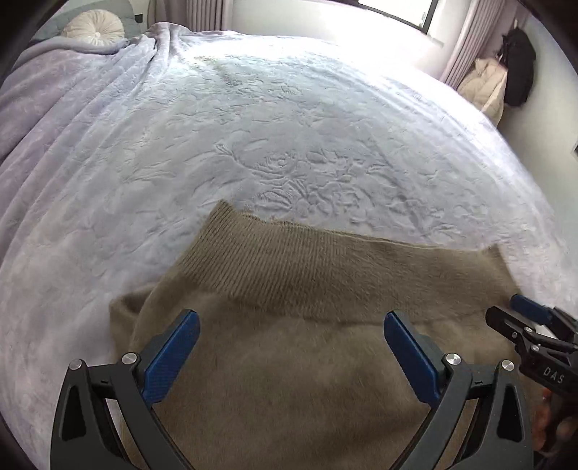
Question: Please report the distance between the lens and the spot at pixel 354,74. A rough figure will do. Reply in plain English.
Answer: The range from the camera to the spot at pixel 354,74 is 47 cm.

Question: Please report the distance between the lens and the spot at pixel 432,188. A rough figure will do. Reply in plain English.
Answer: The range from the camera to the spot at pixel 432,188 is 24 cm.

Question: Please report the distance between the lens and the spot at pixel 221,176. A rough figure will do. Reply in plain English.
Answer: The range from the camera to the spot at pixel 221,176 is 21 cm.

